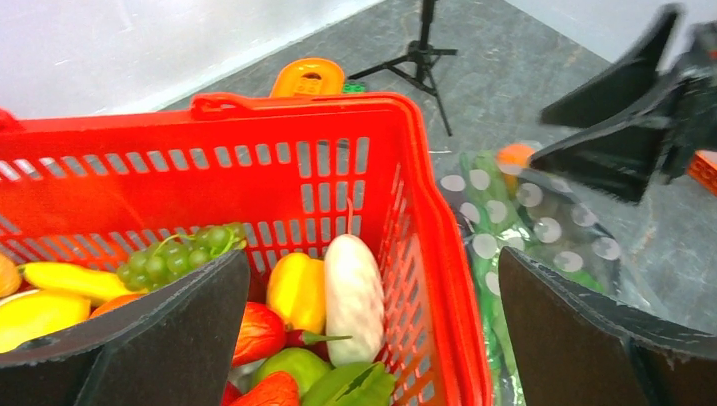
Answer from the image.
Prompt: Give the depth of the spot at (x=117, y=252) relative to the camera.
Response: About 431 millimeters

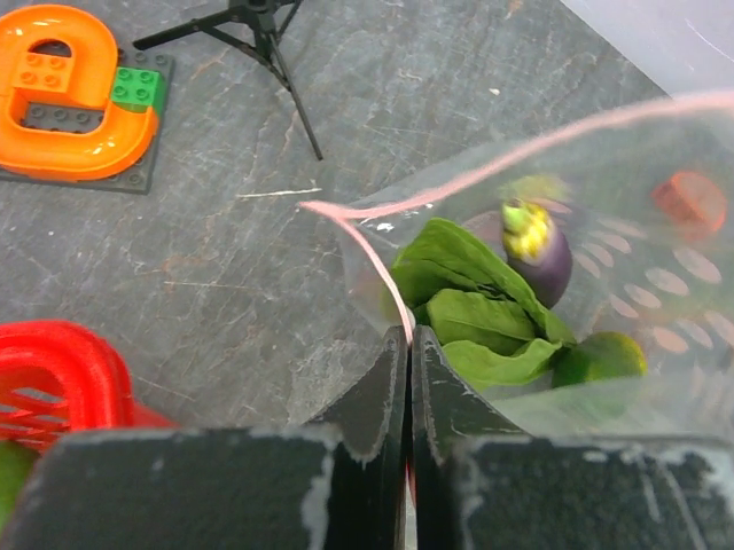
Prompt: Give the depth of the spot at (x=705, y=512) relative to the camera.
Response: About 28 millimeters

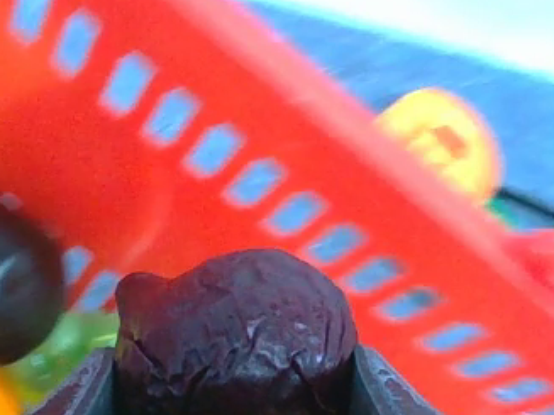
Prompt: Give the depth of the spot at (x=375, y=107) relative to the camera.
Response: About 574 millimeters

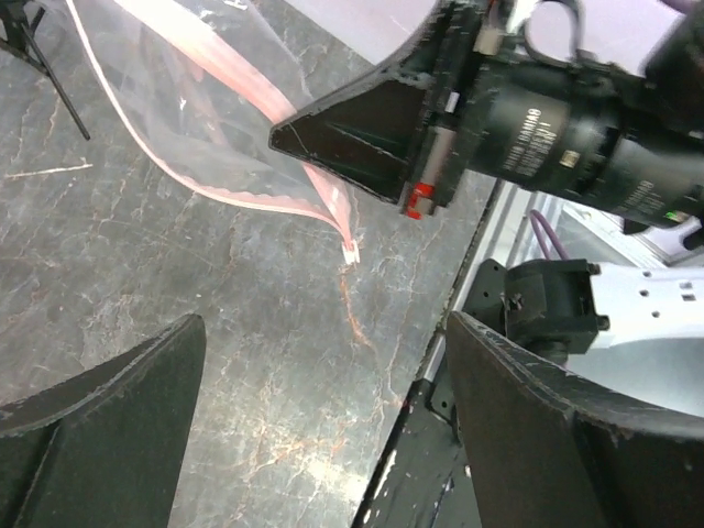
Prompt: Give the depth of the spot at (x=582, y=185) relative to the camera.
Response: About 220 millimeters

